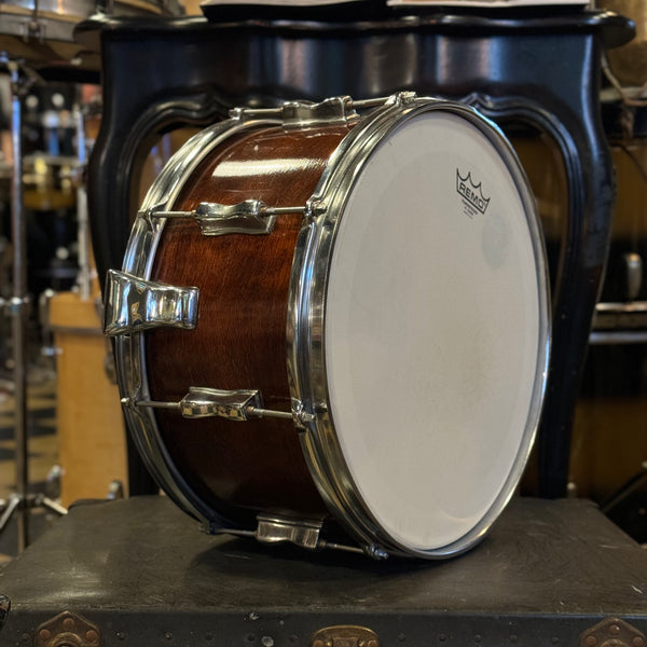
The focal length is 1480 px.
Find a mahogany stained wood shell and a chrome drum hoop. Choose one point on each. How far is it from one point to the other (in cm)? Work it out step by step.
Mahogany stained wood shell: pixel (239, 325), depth ≈ 125.0 cm
Chrome drum hoop: pixel (316, 314), depth ≈ 119.3 cm
Difference across the image ≈ 6.6 cm
Depth difference = 125.0 − 119.3 = 5.7 cm
Straight-line distance = √(difference across the image² + depth difference²) = √(6.6² + 5.7²) = 8.7 cm
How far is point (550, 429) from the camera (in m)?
1.57
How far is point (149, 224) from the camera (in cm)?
130.8
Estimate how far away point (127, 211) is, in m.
1.51
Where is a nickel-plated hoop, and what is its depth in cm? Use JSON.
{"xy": [342, 322], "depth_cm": 121.7}
